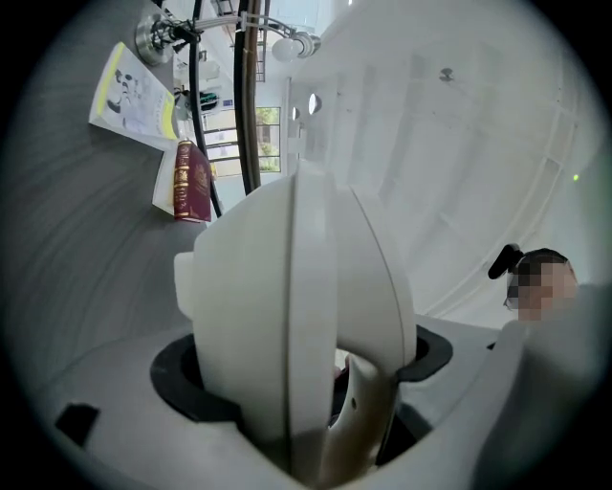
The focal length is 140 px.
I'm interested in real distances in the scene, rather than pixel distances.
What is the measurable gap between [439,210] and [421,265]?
111.8 cm

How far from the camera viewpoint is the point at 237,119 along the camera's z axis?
435 millimetres

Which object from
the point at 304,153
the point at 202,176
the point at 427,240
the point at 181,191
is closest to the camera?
the point at 181,191

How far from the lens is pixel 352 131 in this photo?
12.892ft

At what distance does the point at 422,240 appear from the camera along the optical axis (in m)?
2.397

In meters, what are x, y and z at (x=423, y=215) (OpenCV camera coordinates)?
(2.262, -0.536, 2.337)

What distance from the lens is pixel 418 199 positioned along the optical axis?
2.402m

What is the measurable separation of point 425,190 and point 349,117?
3709mm

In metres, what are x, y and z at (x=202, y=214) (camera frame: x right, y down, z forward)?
(-0.334, -0.092, 0.405)

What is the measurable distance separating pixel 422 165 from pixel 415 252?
1746mm

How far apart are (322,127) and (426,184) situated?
548.9 centimetres

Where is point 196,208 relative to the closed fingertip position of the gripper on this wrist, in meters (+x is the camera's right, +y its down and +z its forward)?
(-0.335, -0.159, 0.258)

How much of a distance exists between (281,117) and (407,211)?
783.1 cm

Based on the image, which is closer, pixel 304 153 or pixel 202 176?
pixel 202 176

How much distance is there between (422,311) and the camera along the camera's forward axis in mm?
2260

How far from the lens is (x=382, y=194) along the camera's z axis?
134.34 inches

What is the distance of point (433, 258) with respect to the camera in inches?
84.55

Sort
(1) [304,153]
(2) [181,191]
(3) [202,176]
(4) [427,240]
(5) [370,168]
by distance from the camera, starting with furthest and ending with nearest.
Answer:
(1) [304,153], (5) [370,168], (4) [427,240], (3) [202,176], (2) [181,191]

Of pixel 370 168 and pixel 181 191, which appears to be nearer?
pixel 181 191

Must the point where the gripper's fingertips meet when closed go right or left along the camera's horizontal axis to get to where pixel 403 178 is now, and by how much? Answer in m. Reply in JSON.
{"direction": "right", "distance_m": 2.125}

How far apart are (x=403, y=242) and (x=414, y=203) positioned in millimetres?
892

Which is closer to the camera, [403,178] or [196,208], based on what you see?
[196,208]

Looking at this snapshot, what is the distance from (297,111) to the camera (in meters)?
5.351

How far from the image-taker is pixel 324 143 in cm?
564.8

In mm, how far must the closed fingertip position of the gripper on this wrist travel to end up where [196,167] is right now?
514

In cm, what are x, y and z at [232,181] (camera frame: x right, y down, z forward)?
(-402.1, -341.8, 712.9)
